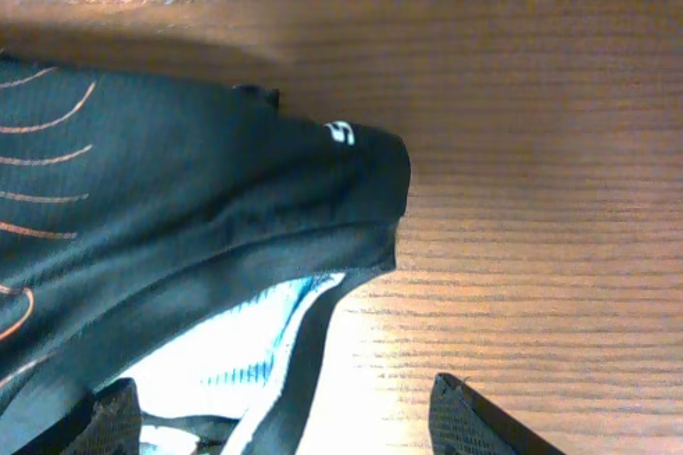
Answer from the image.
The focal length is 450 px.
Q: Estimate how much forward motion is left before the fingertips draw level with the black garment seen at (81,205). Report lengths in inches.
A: About 1.9 inches.
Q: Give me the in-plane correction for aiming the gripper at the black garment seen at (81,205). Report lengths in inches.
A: 2.2 inches left and 1.1 inches up.
